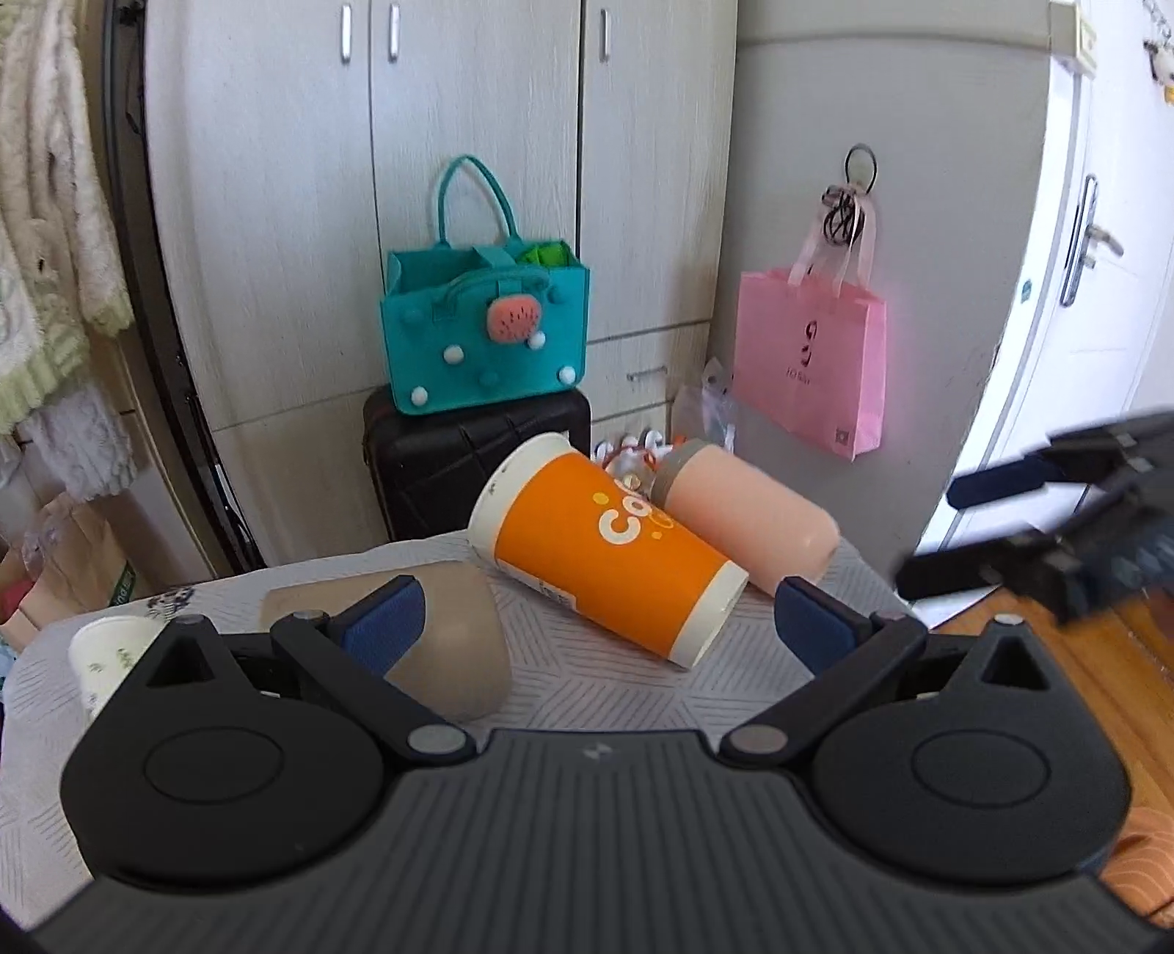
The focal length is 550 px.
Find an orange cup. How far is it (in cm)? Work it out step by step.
Location: (606, 547)
Endpoints: (492, 477), (717, 633)
Span in pixels = √((717 − 492)² + (633 − 477)²) = 274 px
True span ≈ 13.9 cm
Depth = focal length × true span / span in pixels = 550 × 13.9 / 274 = 27.9 cm
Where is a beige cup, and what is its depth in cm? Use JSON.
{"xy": [456, 646], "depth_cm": 21.1}
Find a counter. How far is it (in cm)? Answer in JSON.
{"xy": [602, 683], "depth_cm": 26.4}
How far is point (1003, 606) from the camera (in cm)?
115.1
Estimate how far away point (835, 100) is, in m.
0.726
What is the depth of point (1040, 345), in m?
0.615
